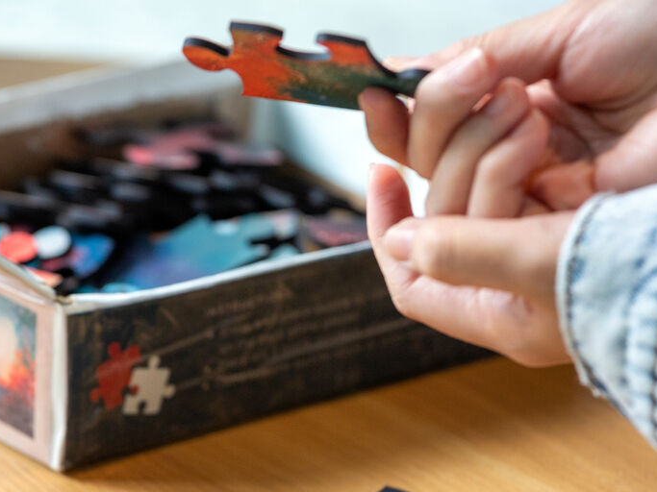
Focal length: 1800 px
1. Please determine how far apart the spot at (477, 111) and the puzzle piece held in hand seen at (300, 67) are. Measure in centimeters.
roughly 4.3 cm
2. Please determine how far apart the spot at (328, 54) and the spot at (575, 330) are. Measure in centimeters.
roughly 8.5 cm
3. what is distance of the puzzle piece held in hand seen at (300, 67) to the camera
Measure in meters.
roughly 0.422 m
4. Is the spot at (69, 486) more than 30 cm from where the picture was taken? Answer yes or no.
yes
